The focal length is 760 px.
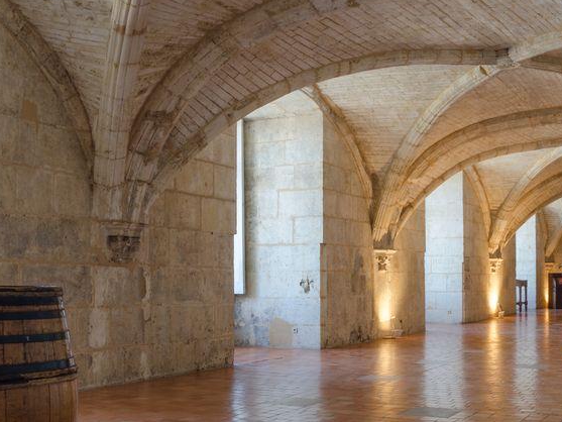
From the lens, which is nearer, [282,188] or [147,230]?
[147,230]

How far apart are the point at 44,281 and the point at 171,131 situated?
1.96 m

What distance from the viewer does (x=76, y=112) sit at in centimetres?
743

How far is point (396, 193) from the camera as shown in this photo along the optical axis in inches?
515

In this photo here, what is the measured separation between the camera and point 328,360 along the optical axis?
9.82 metres

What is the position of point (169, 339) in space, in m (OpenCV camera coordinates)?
(-1.24, 1.44, 8.56)

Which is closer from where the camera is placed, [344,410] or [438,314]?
[344,410]

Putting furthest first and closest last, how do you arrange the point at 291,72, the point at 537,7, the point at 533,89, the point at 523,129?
the point at 523,129 > the point at 533,89 > the point at 291,72 > the point at 537,7

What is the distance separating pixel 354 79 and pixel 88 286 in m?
4.95

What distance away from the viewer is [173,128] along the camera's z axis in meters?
7.96

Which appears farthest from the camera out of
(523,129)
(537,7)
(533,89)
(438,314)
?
(438,314)

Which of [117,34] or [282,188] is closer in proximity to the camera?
[117,34]

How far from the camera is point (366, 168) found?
13.0 metres

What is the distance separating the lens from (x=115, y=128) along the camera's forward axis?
7447mm

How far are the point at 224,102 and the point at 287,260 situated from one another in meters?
4.08

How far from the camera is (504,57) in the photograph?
8641mm

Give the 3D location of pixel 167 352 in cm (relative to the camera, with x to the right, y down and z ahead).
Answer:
(-125, 159, 854)

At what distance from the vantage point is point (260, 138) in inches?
483

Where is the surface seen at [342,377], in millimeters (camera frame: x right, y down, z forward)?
(667, 1800, 8111)

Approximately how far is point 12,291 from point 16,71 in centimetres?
437

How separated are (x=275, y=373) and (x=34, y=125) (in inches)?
145

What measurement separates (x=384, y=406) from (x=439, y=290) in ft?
40.3

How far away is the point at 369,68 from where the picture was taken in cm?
874
